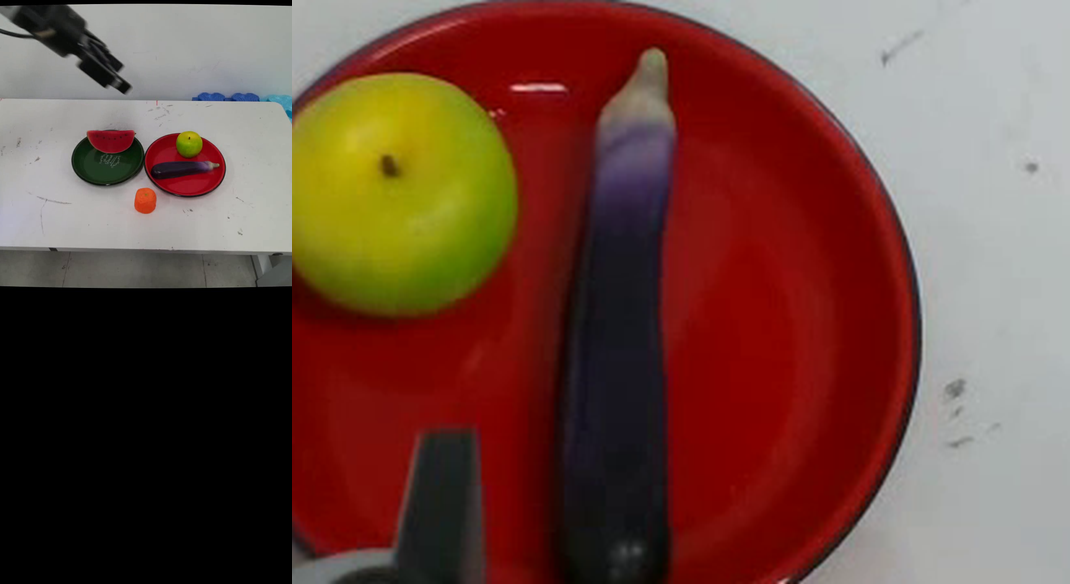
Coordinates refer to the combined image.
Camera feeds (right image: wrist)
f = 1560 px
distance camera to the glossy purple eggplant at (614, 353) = 0.51 metres
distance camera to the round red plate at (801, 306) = 0.56 metres
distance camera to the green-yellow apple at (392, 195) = 0.50 metres
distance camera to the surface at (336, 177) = 0.50 metres
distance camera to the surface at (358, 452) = 0.53 metres
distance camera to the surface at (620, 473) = 0.49 metres
